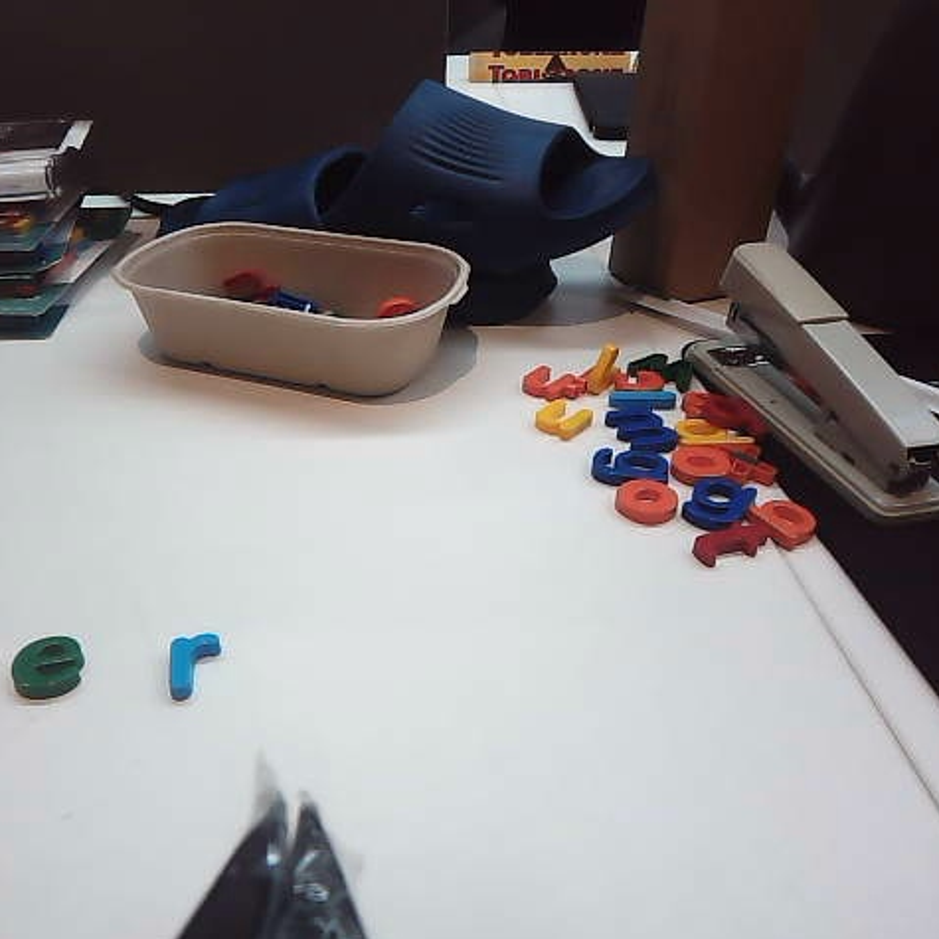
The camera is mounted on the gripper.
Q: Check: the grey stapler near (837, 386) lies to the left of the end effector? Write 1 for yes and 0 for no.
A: 0
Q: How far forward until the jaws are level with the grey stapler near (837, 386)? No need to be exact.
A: About 284 mm.
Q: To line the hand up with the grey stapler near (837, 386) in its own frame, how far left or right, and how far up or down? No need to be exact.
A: Right 198 mm; down 86 mm.
